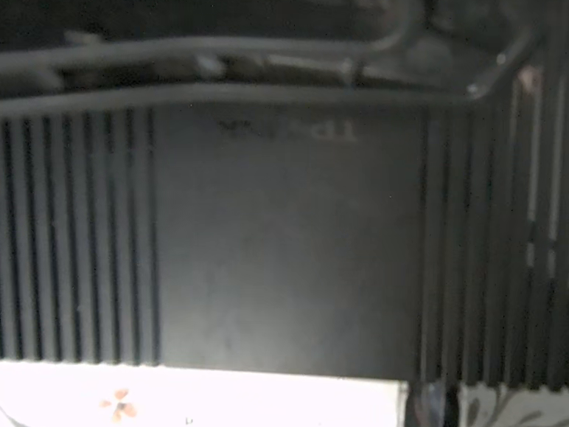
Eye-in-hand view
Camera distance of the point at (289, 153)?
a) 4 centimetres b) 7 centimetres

b) 7 centimetres

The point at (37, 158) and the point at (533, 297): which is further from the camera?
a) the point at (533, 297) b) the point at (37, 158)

b) the point at (37, 158)

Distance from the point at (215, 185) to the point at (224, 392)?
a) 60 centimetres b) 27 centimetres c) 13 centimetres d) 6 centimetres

d) 6 centimetres

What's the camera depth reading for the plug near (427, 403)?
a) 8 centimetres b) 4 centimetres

a) 8 centimetres

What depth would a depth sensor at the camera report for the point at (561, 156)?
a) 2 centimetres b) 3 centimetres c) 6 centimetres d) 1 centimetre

c) 6 centimetres

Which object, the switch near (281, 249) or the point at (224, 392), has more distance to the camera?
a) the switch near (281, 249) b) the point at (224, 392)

b) the point at (224, 392)

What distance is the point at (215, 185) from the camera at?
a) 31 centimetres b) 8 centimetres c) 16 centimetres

b) 8 centimetres

